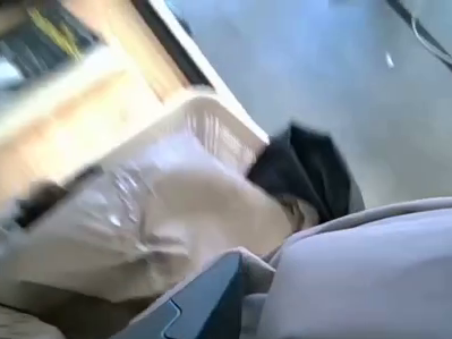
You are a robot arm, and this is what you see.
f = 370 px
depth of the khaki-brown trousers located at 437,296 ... 7.4 centimeters
